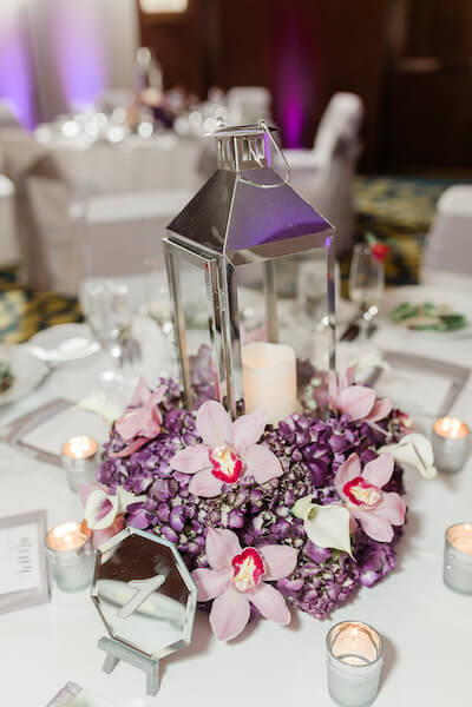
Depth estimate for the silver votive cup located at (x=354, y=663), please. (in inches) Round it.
Roughly 38 inches.
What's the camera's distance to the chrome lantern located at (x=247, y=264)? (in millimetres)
I'd say 1084 millimetres.
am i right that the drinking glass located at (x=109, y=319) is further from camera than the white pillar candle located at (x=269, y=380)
yes
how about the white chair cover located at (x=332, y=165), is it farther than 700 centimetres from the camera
no
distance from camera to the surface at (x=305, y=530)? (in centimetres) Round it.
105 centimetres from the camera.
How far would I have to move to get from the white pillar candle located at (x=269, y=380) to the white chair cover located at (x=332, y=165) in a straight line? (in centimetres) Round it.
272 centimetres
